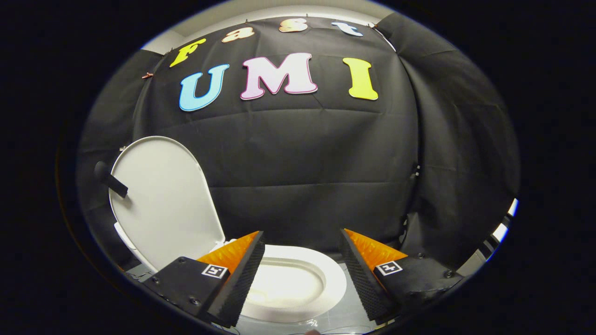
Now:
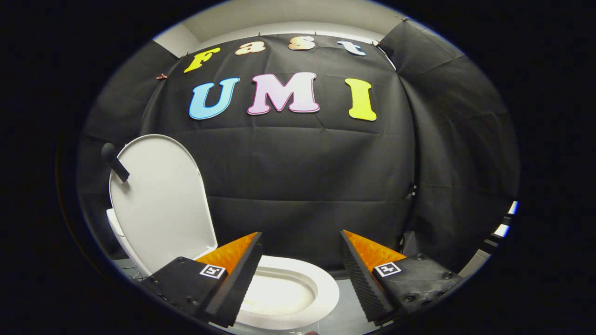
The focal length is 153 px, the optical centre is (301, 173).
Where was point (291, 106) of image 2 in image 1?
[287, 88]
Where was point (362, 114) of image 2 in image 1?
[363, 93]
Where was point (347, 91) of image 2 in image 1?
[346, 71]
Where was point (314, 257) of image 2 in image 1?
[321, 241]
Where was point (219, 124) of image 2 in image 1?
[212, 113]
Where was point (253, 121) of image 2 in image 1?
[247, 106]
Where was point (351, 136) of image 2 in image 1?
[352, 115]
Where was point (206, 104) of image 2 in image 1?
[197, 94]
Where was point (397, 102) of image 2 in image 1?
[399, 82]
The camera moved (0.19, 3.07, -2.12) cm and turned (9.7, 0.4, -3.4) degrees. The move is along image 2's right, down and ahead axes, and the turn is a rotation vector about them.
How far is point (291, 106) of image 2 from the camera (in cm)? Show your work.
In image 1: (287, 88)
Lens distortion: too large to triangulate
Depth by eye ≈ 67.2 cm
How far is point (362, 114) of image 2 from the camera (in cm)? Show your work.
In image 1: (363, 93)
Lens distortion: too large to triangulate
Depth by eye ≈ 68.4 cm
